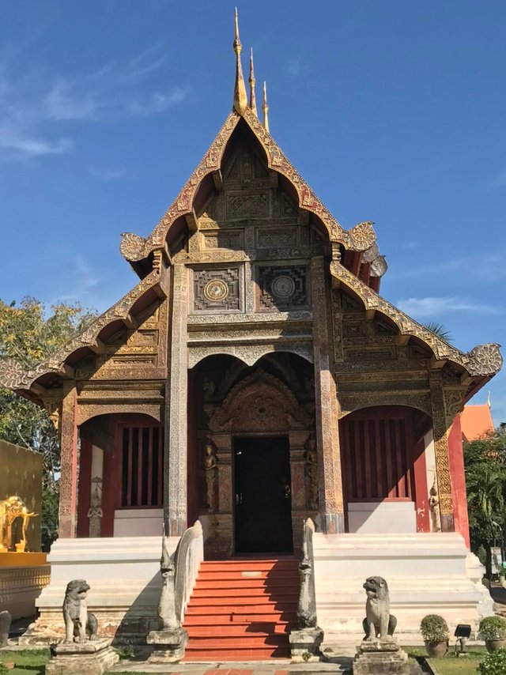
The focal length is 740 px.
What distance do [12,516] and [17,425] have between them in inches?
424

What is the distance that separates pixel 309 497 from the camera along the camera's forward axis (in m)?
12.9

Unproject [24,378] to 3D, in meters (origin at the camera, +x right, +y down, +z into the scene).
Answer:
(-3.38, 0.61, 10.91)

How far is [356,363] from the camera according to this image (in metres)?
11.2

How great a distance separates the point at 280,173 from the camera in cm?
1156

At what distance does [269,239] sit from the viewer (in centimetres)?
1194

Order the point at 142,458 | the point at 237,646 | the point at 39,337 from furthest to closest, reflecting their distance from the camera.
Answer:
the point at 39,337 → the point at 142,458 → the point at 237,646

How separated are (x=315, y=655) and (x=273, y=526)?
4759 mm

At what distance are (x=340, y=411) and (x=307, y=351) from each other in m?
1.05

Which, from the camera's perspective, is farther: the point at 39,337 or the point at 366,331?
the point at 39,337

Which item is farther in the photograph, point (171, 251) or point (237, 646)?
point (171, 251)

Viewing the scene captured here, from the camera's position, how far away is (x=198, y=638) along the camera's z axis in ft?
30.7

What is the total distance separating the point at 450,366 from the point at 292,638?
4.54m

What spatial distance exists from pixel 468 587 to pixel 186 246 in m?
6.60

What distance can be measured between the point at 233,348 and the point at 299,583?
3579 millimetres

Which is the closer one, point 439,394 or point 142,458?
point 439,394

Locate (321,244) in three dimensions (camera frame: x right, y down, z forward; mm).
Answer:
(1087, -1477, 11742)

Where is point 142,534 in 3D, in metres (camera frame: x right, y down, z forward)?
(-1.88, 3.36, 12.59)

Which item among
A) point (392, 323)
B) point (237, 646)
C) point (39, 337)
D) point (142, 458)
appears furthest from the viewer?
point (39, 337)

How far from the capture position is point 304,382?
13438 mm

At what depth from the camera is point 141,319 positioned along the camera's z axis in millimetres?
11695

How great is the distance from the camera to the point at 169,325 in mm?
11586

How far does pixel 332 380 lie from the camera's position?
36.5ft
